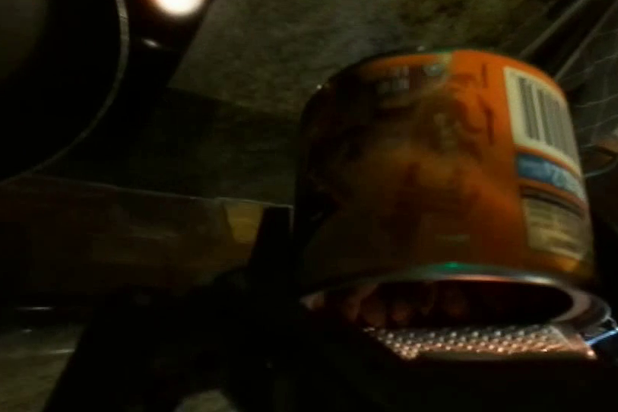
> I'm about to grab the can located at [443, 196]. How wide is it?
about 7.2 cm
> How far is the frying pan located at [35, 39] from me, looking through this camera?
about 27.8 cm
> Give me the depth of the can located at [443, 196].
about 12.1 cm
